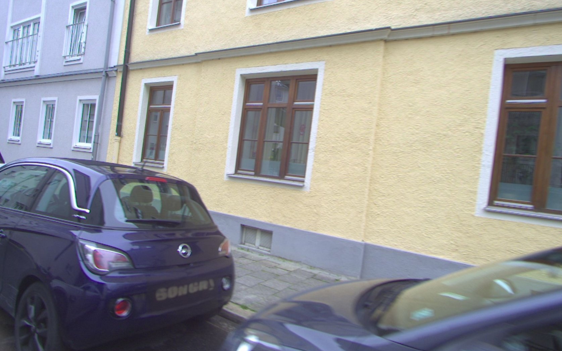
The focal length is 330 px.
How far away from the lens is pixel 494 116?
4422 millimetres

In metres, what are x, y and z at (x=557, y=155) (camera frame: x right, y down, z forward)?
(3.56, -0.25, 4.17)

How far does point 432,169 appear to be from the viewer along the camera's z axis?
4.80 m

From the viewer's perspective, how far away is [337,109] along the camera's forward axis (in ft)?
18.3

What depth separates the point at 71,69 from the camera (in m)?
10.7

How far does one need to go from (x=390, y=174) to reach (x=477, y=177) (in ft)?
3.89

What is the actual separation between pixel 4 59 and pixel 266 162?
43.1ft

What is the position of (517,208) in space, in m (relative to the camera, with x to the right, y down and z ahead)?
(3.17, 0.42, 4.32)

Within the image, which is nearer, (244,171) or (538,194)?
(538,194)

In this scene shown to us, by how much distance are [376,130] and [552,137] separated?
2260mm

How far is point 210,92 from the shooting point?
287 inches

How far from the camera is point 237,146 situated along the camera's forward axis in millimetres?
6882

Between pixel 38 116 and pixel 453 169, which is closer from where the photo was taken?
pixel 453 169

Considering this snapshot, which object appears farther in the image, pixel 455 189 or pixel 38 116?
pixel 38 116

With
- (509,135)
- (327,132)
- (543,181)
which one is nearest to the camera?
(543,181)

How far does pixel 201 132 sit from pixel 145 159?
86.4 inches

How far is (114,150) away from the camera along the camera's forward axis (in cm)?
911

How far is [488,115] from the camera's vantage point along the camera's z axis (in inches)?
175

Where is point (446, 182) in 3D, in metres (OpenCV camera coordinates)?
(2.38, 0.09, 4.68)

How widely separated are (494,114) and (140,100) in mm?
7875

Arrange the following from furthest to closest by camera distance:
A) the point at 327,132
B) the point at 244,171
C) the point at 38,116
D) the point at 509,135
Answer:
the point at 38,116, the point at 244,171, the point at 327,132, the point at 509,135

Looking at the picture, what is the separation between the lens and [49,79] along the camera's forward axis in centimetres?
1126

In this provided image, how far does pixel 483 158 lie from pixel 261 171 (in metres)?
3.80
